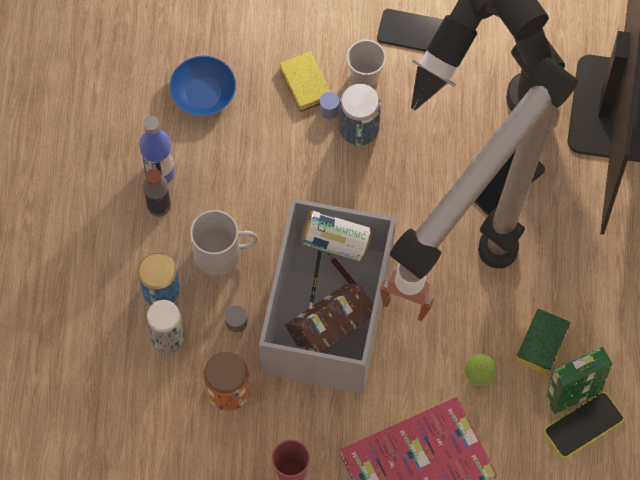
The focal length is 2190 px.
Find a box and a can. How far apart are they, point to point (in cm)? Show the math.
Box: at (331, 318), depth ≈ 409.2 cm
Can: at (336, 236), depth ≈ 410.6 cm
Difference in the image plane ≈ 15.3 cm
Depth difference = 410.6 - 409.2 = 1.4 cm
Total distance = √(difference in the image plane² + depth difference²) = √(15.3² + 1.4²) = 15.4 cm
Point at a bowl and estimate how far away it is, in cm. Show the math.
Location: (202, 85)
Edge pixels: (169, 86), (235, 86)
Size in pixels = 235 - 169 = 66 px
True size ≈ 13.2 cm
Depth = focal length · true size / size in pixels = 2190 · 13.2 / 66 = 438.0 cm
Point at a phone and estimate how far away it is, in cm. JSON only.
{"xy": [407, 29], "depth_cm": 447.0}
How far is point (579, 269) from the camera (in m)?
4.283
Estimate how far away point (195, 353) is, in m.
4.220
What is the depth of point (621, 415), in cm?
416.3
